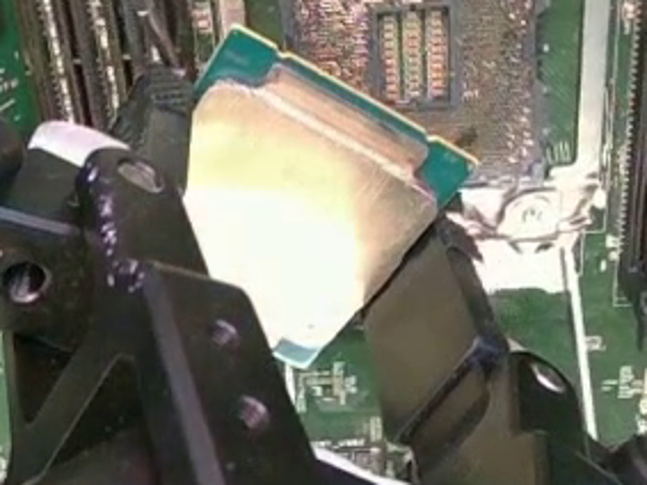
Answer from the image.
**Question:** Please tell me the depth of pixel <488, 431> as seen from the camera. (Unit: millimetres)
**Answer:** ~113 mm.

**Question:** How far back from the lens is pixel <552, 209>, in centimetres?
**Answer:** ~19.6 cm.

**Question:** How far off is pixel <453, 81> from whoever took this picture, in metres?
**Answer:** ~0.185 m.

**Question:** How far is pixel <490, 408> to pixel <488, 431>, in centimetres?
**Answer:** ~0.5 cm.

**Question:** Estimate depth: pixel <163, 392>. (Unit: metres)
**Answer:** ~0.078 m.

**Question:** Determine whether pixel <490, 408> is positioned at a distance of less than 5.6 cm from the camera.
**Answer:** No.

